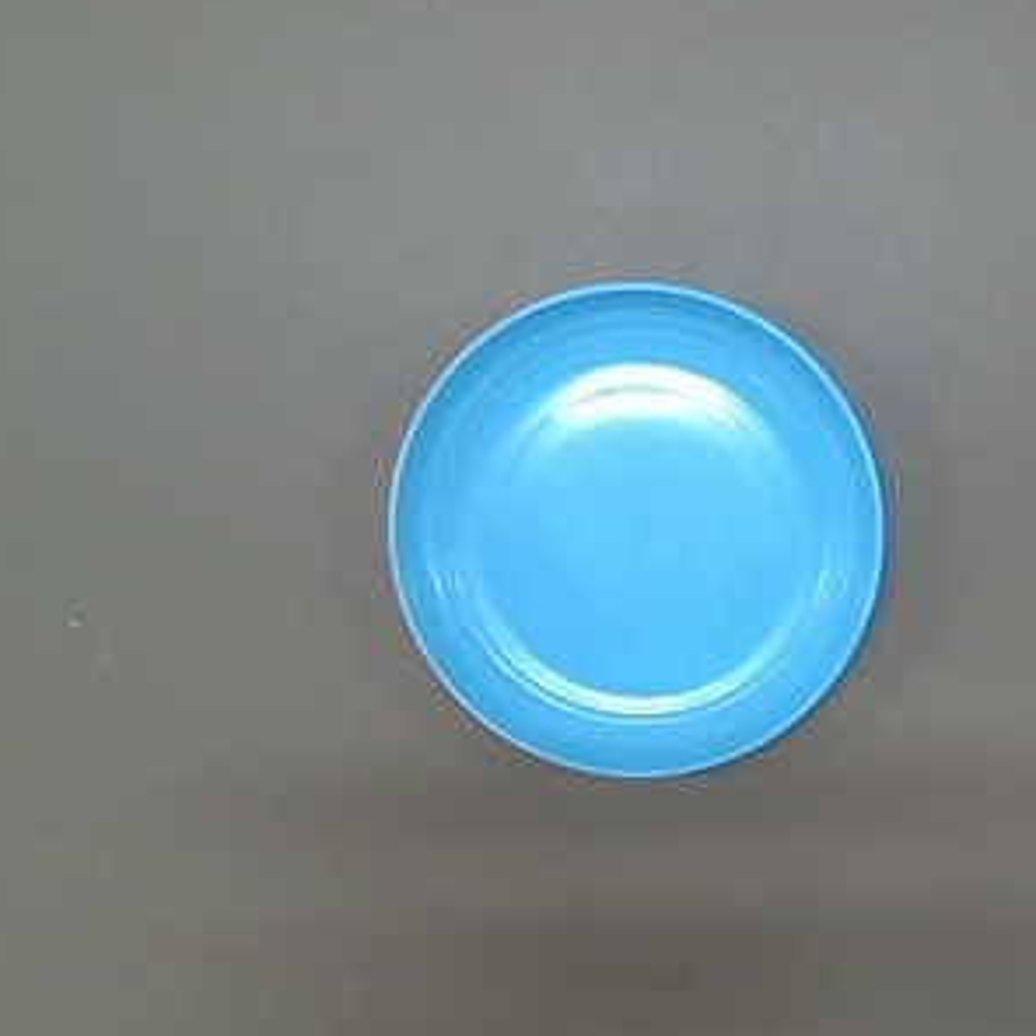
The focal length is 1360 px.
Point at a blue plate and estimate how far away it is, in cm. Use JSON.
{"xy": [631, 502], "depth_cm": 55.9}
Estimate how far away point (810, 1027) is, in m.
0.587
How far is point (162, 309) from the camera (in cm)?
55.9
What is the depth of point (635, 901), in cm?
58.3
